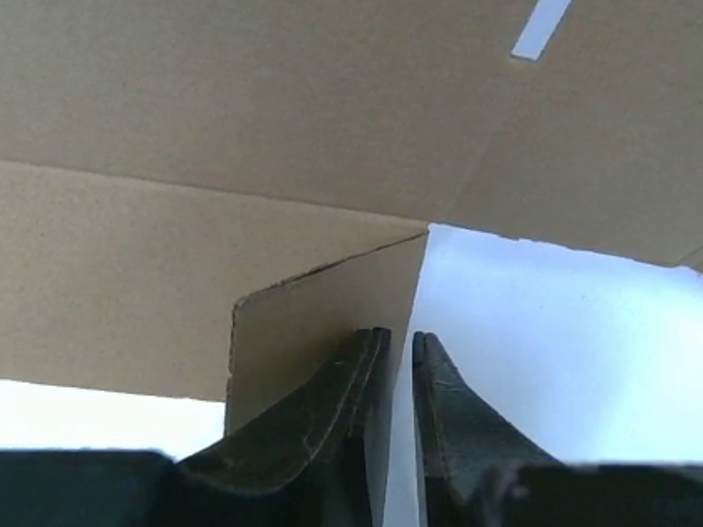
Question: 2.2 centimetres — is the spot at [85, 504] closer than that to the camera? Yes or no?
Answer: No

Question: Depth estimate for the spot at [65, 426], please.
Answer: Around 17.5 centimetres

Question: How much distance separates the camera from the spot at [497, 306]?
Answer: Around 18.7 centimetres

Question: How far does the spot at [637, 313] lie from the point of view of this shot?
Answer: Around 19.0 centimetres

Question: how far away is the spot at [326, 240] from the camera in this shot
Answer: Around 17.7 centimetres

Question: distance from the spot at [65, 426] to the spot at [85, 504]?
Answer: Around 15.6 centimetres

